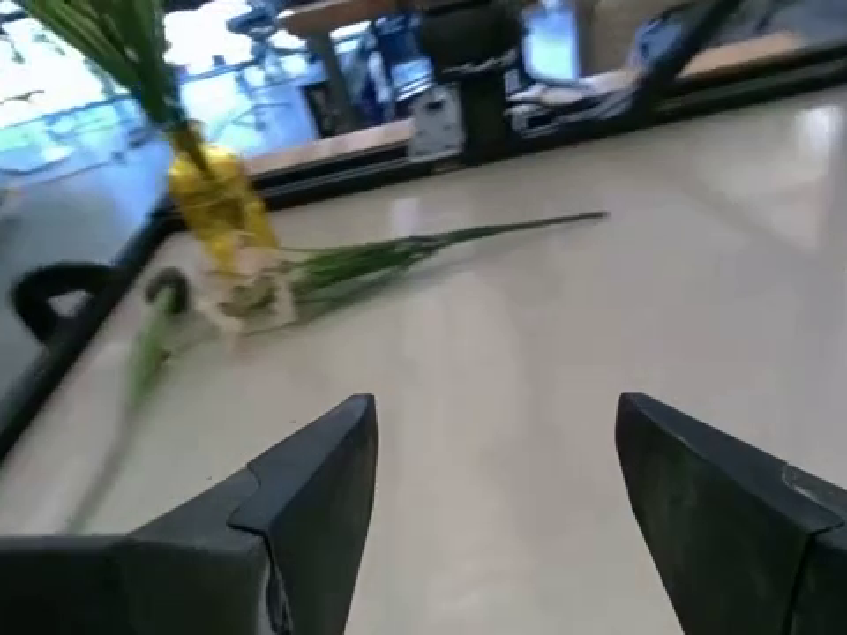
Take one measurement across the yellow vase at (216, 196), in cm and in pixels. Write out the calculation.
Real size: about 6.4 cm
Edge pixels: (182, 214), (248, 180)
Size in the image = sqrt((248 - 182)^2 + (214 - 180)^2) = 74 px
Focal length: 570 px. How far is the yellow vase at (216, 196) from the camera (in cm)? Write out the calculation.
Distance from the camera = focal length * real size / size in the image = 570 * 6.4 / 74 = 49.3 cm
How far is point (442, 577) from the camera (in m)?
0.253
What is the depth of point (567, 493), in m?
0.271
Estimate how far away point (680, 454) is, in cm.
8.1
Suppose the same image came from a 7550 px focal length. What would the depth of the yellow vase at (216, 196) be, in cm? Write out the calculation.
Distance from the camera = focal length * real size / size in the image = 7550 * 6.4 / 74 = 653.0 cm
